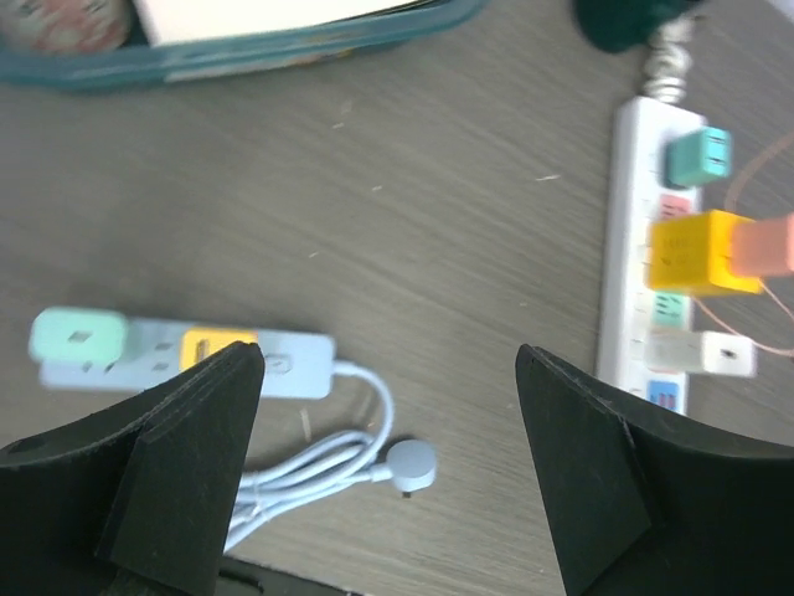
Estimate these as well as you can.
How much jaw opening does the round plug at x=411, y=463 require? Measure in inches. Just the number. 1.4
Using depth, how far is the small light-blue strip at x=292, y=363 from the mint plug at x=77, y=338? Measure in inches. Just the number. 4.9
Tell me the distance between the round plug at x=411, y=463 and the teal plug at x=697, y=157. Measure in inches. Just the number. 13.2
